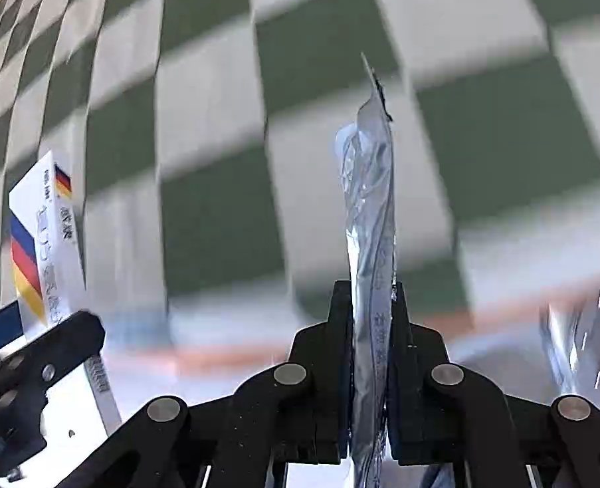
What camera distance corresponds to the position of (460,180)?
163 millimetres

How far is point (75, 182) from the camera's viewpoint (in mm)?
269

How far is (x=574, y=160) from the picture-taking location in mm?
143

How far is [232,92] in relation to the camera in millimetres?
219

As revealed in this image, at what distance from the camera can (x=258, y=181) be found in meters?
0.203

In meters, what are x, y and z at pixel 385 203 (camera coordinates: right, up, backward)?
(0.018, 0.009, -0.087)

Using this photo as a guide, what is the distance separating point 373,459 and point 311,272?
0.109 meters

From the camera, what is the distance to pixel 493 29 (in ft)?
0.535

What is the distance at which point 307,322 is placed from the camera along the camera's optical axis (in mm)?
185

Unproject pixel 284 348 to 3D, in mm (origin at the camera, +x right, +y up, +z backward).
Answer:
(-8, -49, -190)

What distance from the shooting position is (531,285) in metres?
0.148

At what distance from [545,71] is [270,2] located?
165 millimetres

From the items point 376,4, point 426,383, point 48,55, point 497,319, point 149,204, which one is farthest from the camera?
point 48,55

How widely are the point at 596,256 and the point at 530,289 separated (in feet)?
0.106

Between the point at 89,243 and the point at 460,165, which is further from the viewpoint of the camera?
the point at 89,243

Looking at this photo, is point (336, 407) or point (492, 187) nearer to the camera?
point (336, 407)

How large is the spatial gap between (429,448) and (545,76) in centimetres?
16.8

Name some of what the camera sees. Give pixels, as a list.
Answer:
- silver foil blister pack (371,203)
